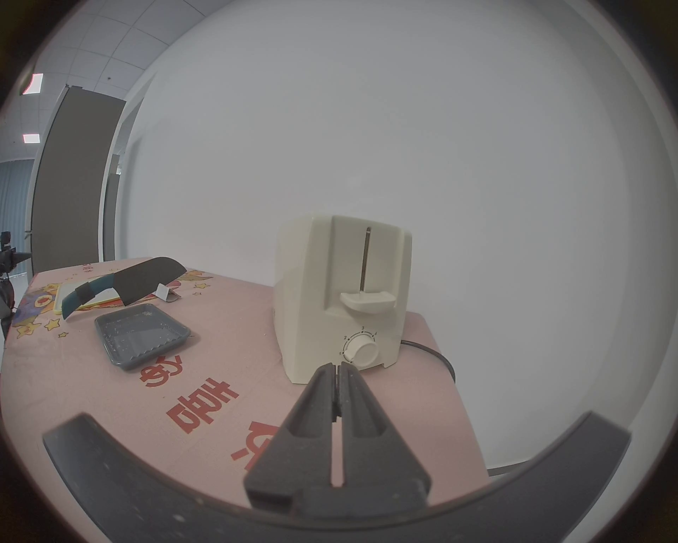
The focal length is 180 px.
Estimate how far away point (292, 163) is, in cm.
42.0
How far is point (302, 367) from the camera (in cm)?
15.5
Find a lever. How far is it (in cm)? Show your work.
Position in the image: (367, 302)
Edges: (341, 302), (395, 302)
Apparent span = 395 - 341 = 54 px
Real span: about 4.7 cm
Distance from the camera = focal length * real span / apparent span = 180 * 4.7 / 54 = 15.7 cm
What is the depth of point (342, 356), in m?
0.16
